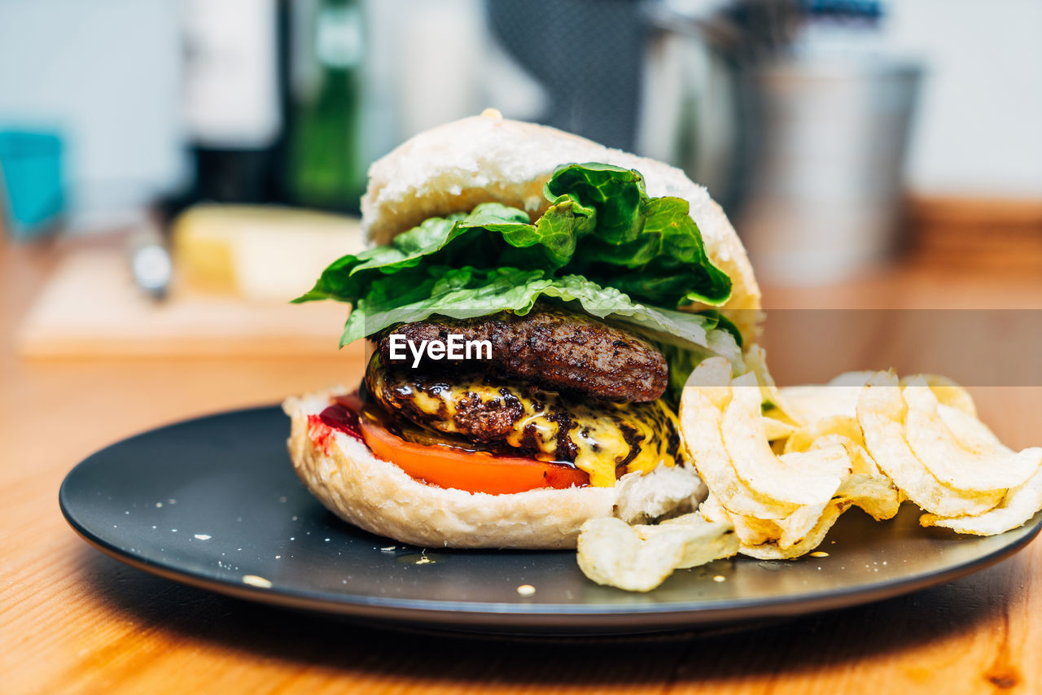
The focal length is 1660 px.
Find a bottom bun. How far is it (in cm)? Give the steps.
Location: (457, 508)
Edge pixels: (298, 473), (689, 511)
Size in pixels = sqrt((689 - 298)^2 + (511 - 473)^2) = 393 px
Real size ≈ 9.9 cm
Distance from the camera = focal length * real size / size in pixels = 1660 * 9.9 / 393 = 41.8 cm
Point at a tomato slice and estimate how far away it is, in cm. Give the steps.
Location: (469, 465)
Edge pixels: (369, 447), (586, 485)
Size in pixels = sqrt((586 - 369)^2 + (485 - 447)^2) = 220 px
Real size ≈ 5.6 cm
Distance from the camera = focal length * real size / size in pixels = 1660 * 5.6 / 220 = 42.3 cm
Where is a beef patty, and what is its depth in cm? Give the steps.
Location: (528, 420)
Edge pixels: (365, 386), (678, 452)
Size in pixels = sqrt((678 - 365)^2 + (452 - 386)^2) = 320 px
Real size ≈ 8.3 cm
Distance from the camera = focal length * real size / size in pixels = 1660 * 8.3 / 320 = 43.1 cm
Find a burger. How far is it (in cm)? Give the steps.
Location: (521, 340)
Edge pixels: (354, 523), (676, 169)
Size in pixels = sqrt((676 - 354)^2 + (523 - 169)^2) = 479 px
Real size ≈ 12.6 cm
Distance from the camera = focal length * real size / size in pixels = 1660 * 12.6 / 479 = 43.7 cm
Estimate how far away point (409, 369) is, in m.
0.438
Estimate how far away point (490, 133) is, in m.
0.438
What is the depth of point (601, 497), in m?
0.420
